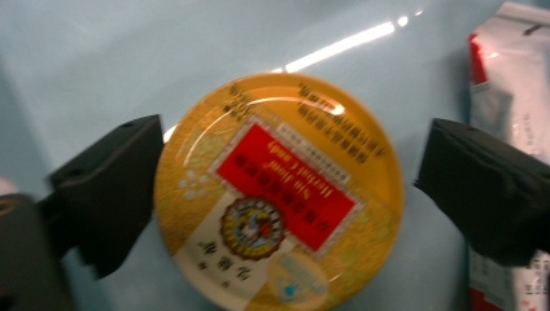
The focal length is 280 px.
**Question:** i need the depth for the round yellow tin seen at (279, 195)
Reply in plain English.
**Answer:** The round yellow tin seen at (279, 195) appears at a camera distance of 7.9 cm.

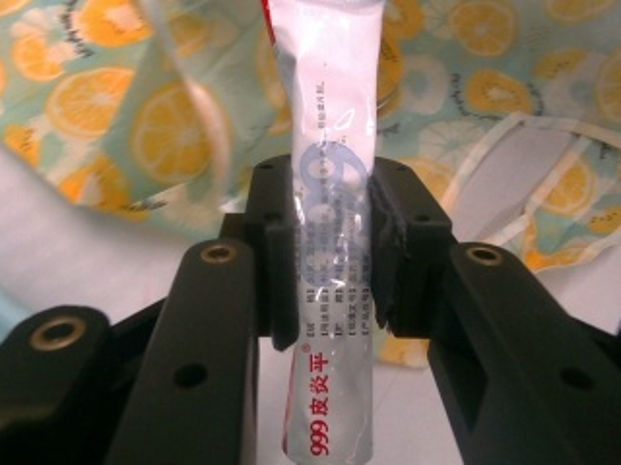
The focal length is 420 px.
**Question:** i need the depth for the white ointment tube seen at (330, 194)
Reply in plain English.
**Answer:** The white ointment tube seen at (330, 194) appears at a camera distance of 9.1 cm.

